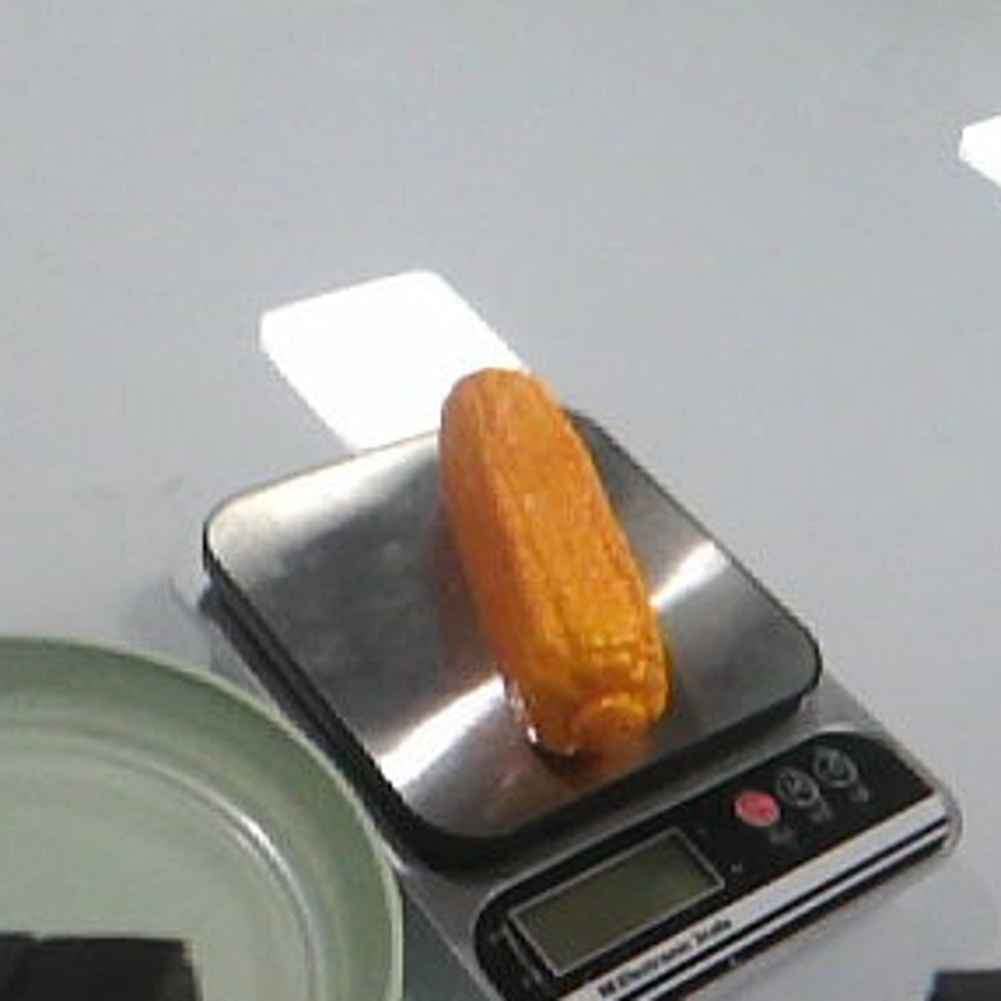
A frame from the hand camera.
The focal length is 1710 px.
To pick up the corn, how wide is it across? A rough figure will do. 4 cm.
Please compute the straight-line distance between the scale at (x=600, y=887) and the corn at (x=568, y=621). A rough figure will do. 7 cm.
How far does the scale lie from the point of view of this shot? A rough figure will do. 43 cm.
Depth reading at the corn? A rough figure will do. 42 cm.
